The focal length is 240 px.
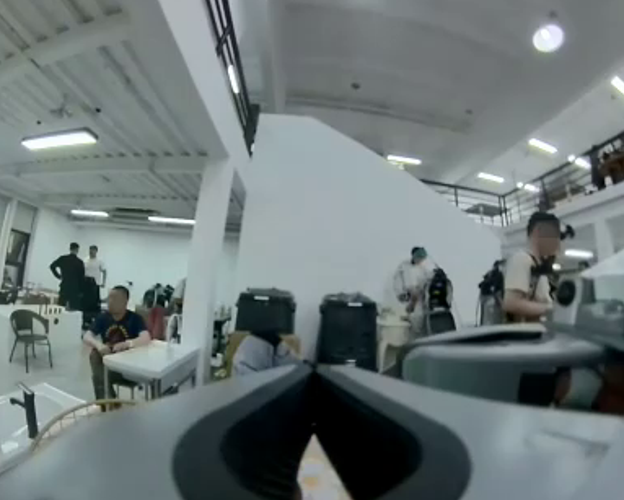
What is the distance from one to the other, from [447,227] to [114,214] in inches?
250.40

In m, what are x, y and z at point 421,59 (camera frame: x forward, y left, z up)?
(4.157, -2.342, 4.033)

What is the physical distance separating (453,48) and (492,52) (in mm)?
857

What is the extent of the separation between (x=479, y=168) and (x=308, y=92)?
633.4 centimetres

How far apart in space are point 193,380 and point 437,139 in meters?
8.124

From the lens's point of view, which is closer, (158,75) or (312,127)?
(158,75)

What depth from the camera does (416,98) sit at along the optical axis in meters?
5.299

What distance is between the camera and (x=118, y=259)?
14.424 feet

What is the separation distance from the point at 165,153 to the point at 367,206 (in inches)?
107.64

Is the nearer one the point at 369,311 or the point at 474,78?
the point at 369,311

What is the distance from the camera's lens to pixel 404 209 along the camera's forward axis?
11.086 feet

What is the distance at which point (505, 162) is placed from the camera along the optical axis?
6464 millimetres

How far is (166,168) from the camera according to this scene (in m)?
2.664

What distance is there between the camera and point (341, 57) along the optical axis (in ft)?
14.586

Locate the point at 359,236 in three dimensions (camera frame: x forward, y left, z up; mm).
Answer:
(3218, -628, 174)

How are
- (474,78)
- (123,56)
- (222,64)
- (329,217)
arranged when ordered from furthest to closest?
1. (474,78)
2. (329,217)
3. (222,64)
4. (123,56)

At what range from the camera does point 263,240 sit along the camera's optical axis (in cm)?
307.4

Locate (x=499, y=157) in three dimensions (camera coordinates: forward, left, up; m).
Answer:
(6.354, -5.902, 2.883)

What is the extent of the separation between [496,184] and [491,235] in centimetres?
574.1

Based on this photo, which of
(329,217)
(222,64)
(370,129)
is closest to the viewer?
(222,64)

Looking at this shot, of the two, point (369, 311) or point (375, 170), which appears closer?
point (369, 311)

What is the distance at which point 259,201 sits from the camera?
3.165m

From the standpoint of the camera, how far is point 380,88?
5.199 metres
